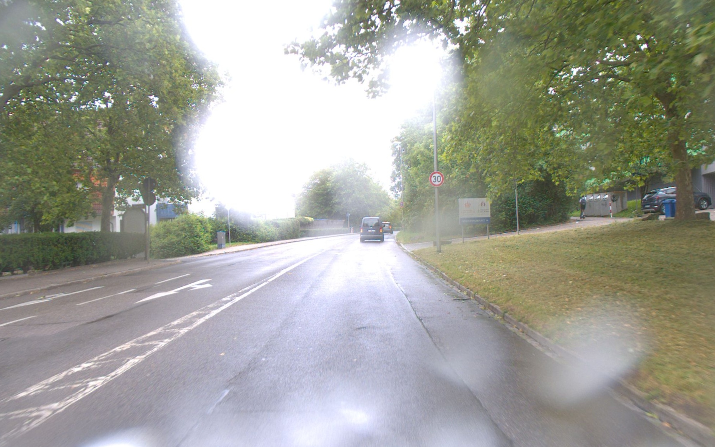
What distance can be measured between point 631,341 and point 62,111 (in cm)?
2652

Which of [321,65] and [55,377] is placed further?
[321,65]

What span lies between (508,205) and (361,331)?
31243mm

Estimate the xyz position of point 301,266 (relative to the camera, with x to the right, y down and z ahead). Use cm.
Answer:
(-195, 143, 2165)

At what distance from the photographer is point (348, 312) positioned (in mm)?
11133

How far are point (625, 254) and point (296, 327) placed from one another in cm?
1011

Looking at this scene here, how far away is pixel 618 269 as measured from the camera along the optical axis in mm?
13476

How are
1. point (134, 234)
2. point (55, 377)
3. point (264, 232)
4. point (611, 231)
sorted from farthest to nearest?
1. point (264, 232)
2. point (134, 234)
3. point (611, 231)
4. point (55, 377)

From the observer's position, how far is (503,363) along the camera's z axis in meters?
6.87

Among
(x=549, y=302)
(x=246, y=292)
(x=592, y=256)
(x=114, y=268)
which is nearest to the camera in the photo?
(x=549, y=302)

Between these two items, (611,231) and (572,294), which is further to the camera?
(611,231)

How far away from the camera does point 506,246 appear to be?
23.6m

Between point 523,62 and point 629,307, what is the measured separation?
3.67m

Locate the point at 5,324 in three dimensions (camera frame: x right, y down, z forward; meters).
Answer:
(-6.07, 1.67, 10.84)

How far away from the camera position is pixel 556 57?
771cm

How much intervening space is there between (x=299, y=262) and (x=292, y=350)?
52.5 ft

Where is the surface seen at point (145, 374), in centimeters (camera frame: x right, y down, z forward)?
(-217, 148, 644)

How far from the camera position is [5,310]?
43.3 ft

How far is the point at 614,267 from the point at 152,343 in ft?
33.2

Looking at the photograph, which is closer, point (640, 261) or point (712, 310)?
point (712, 310)

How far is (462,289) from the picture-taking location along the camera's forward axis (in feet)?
46.0

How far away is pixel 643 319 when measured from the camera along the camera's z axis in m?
7.71

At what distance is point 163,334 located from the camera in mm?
8831
